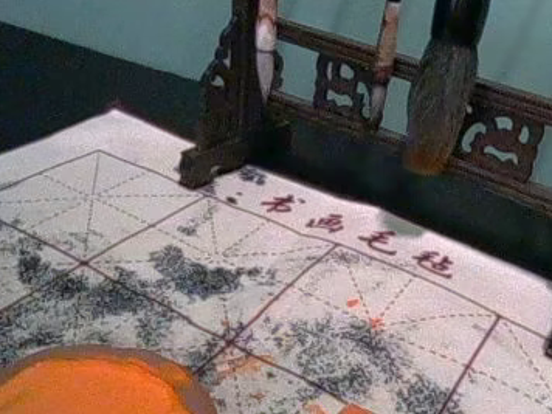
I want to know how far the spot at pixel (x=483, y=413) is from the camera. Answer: 248 mm
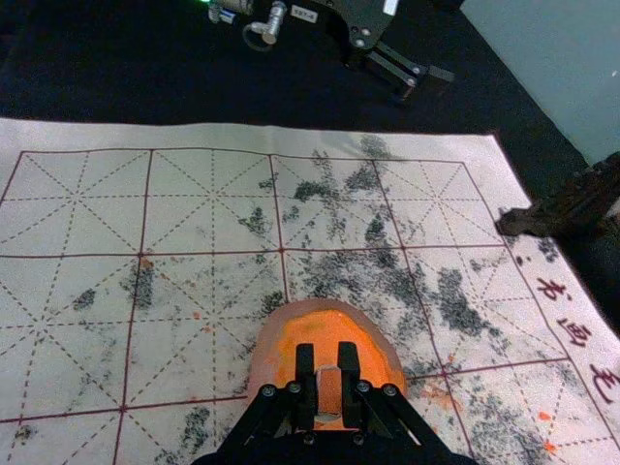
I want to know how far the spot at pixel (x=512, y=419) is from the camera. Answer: 239 mm
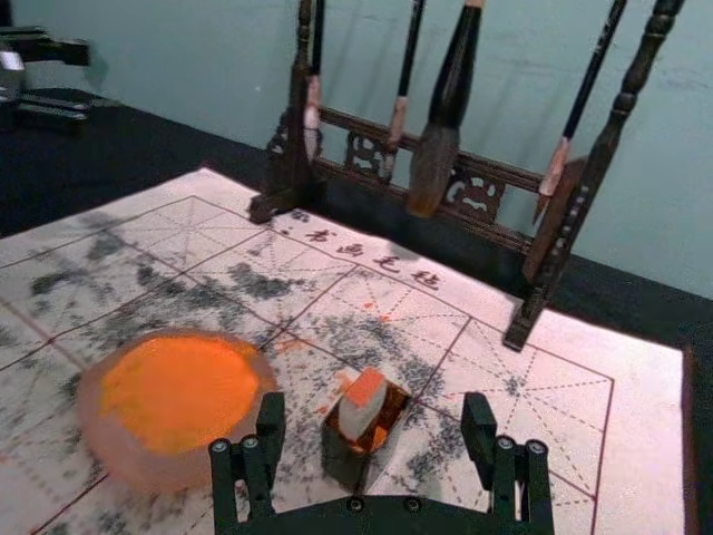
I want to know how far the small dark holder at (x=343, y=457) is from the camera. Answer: 192 mm
